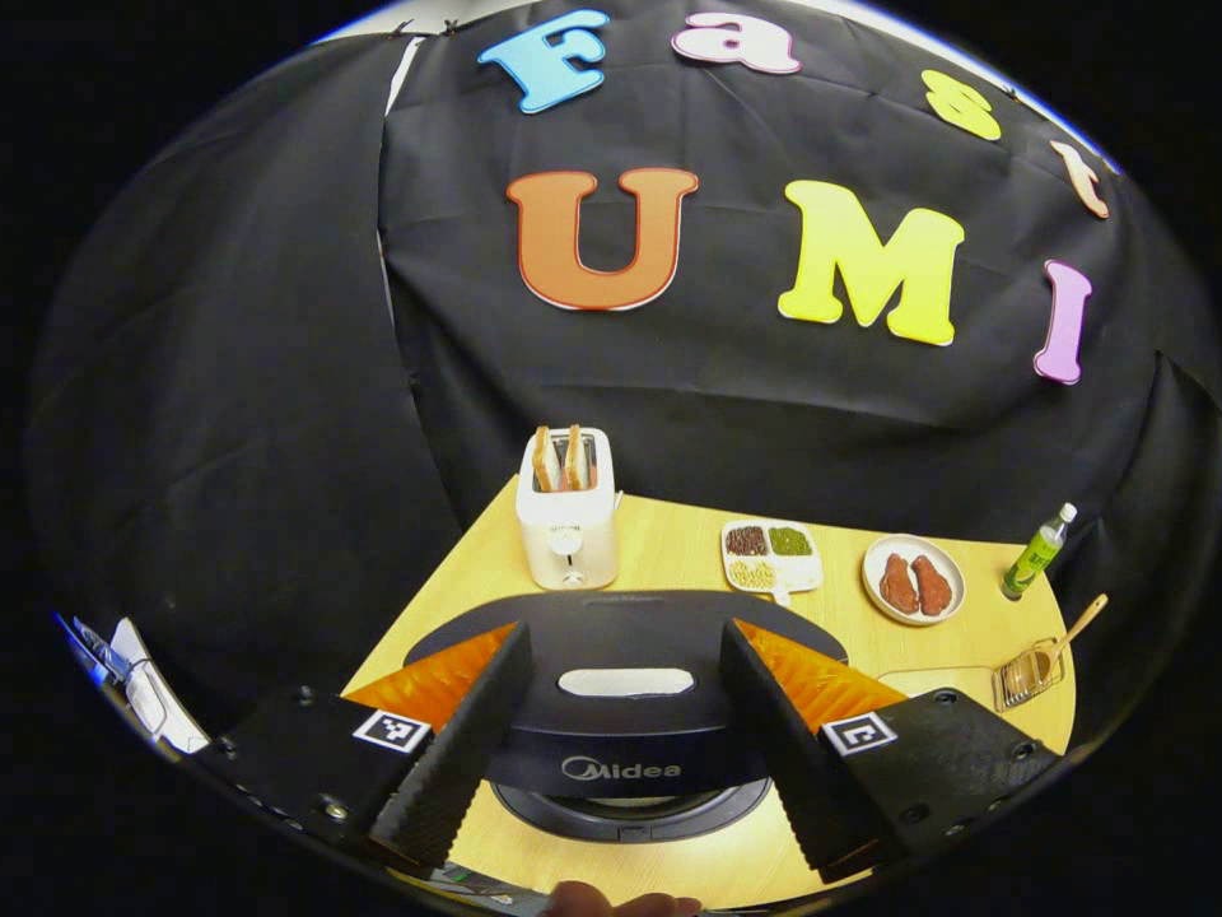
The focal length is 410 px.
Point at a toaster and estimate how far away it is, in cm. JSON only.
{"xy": [568, 517], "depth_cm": 45.1}
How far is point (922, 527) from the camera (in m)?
0.736
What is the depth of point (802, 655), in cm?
11.6
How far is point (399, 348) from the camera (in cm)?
73.8
